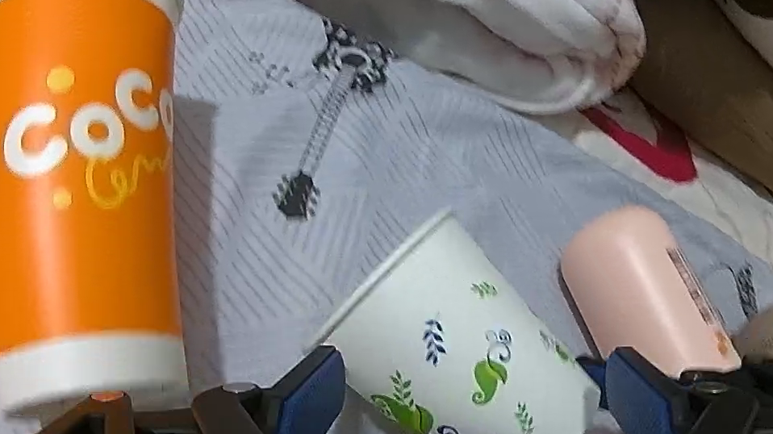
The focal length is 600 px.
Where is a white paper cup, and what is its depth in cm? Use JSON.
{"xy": [439, 344], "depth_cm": 15.4}
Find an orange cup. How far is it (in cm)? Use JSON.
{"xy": [67, 27], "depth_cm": 13.5}
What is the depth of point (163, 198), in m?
0.154
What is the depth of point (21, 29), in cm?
12.8
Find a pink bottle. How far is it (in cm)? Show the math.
Pixel: (636, 292)
Edges: (589, 332), (695, 277)
Size in the image = √((695 - 589)² + (332 - 277)²) = 119 px
True size ≈ 5.7 cm
Distance = focal length × true size / size in the image = 600 × 5.7 / 119 = 28.7 cm
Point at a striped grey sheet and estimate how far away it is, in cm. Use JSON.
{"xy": [251, 306], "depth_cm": 20.8}
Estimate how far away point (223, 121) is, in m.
0.239
